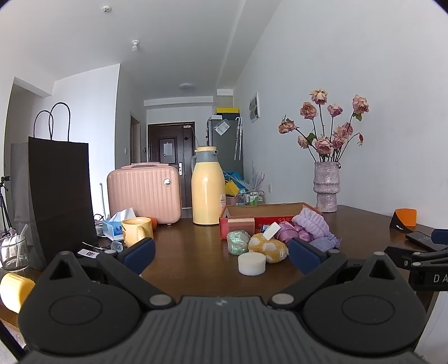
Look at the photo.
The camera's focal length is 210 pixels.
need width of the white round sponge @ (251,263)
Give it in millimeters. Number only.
56

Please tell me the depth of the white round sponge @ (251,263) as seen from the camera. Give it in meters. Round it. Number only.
0.41

